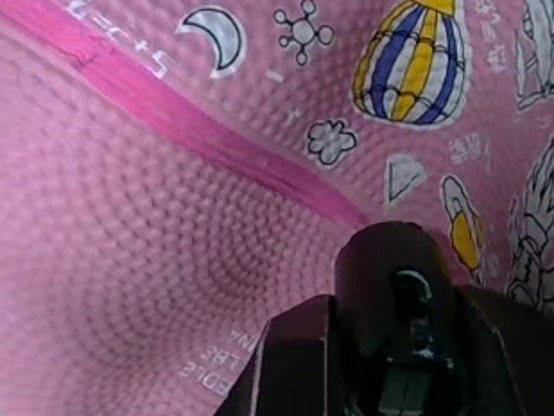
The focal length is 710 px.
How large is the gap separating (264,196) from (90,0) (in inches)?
1.35

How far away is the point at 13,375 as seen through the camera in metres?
0.100

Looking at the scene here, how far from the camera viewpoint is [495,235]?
0.099 meters

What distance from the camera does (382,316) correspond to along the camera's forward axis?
8.4cm

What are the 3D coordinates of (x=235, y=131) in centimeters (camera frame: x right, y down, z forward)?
(-0.5, -0.9, 9.0)

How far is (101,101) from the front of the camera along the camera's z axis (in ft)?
0.274

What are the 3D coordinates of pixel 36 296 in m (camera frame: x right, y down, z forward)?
(-0.031, 0.012, 0.092)

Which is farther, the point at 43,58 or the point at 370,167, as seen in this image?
the point at 370,167

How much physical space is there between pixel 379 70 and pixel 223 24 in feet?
0.083

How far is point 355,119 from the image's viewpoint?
102 millimetres

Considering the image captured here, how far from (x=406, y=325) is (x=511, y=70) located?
35 millimetres

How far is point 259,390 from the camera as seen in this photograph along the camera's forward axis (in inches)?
2.83

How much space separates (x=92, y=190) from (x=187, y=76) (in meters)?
0.018

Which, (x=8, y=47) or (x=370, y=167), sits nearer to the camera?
(x=8, y=47)

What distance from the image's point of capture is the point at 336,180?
4.19 inches

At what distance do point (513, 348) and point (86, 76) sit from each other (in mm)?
57

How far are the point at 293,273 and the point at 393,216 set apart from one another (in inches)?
0.72

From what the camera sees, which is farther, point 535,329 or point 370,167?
point 370,167

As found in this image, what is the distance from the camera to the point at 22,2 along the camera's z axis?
8.0 cm

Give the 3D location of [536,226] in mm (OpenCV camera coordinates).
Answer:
(33, 2, 87)

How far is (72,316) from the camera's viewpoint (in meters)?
0.094
